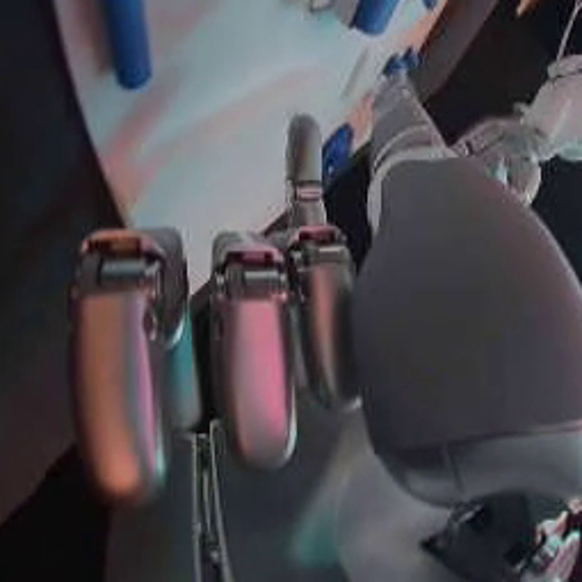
How far into the scene is point [245, 138], counting from the camera? Measure in centimeters. No need to be exact. Write numbers in words. Answer: twenty-one centimetres
What's the range from the camera to point [213, 195]? Measure in centimeters. No need to be exact. Write numbers in words. Answer: twenty-four centimetres
Point [154, 49] is how far from the camera? Measure in centimeters. No need to be exact. Write numbers in words. Answer: eleven centimetres
Would point [546, 119] be more than 50 centimetres from the camera in this shot? Yes or no? Answer: no
